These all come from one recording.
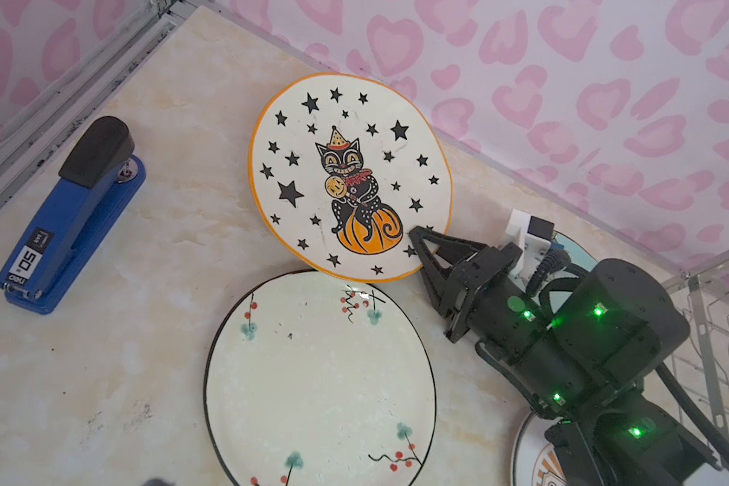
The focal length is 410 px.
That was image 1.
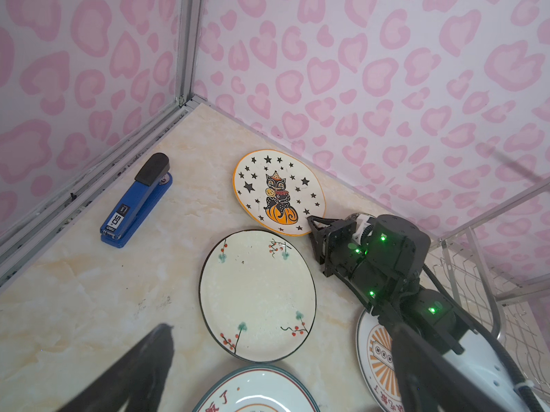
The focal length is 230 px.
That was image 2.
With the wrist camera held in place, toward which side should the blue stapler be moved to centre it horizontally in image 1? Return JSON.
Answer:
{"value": "right"}
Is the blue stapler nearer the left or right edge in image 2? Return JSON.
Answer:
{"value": "left"}
